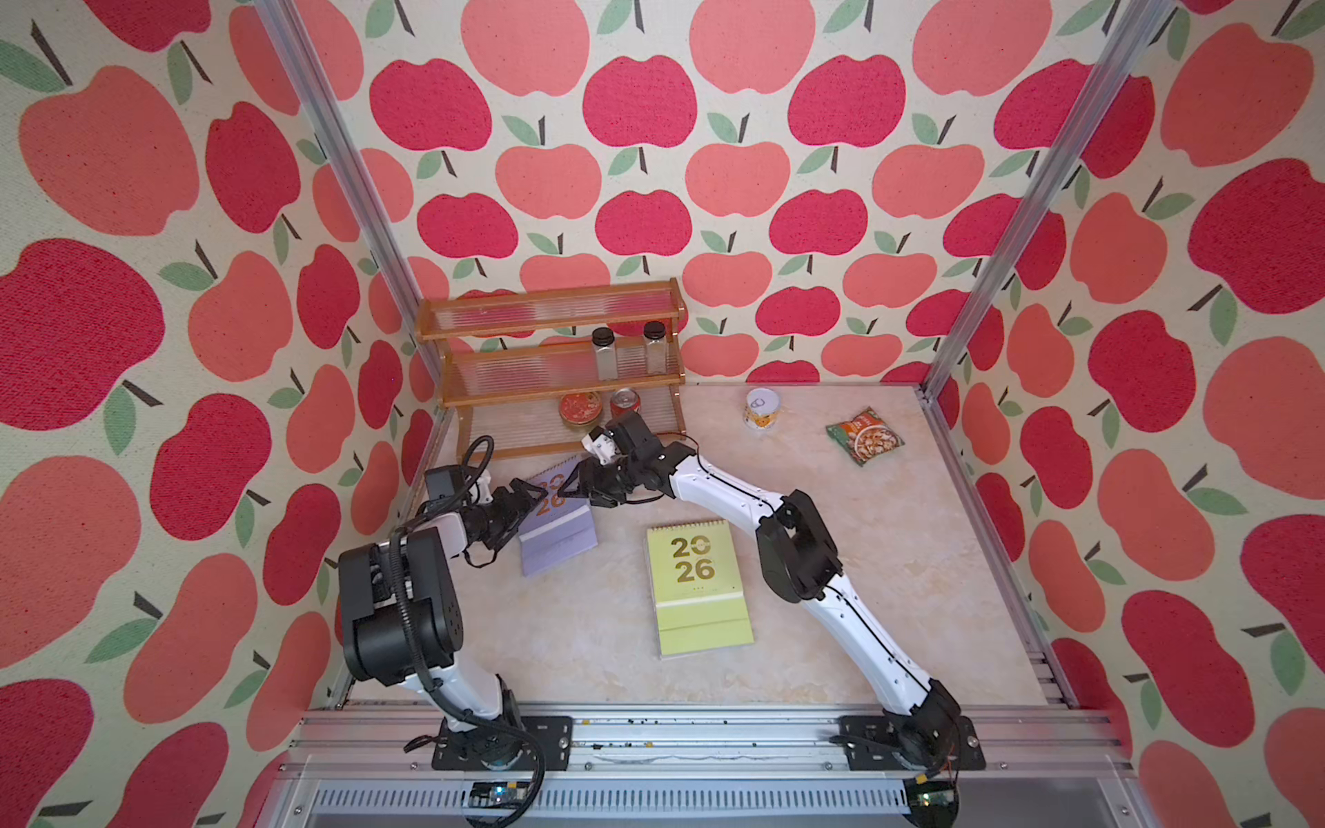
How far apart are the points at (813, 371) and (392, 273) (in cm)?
94.9
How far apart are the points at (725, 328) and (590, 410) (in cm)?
35.9
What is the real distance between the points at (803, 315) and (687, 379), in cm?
31.0
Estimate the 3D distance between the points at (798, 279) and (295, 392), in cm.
92.2
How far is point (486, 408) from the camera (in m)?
1.18
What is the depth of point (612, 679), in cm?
81.2
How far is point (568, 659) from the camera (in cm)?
83.3
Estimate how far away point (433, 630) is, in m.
0.47
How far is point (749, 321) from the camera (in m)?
1.14
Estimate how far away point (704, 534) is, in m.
0.90
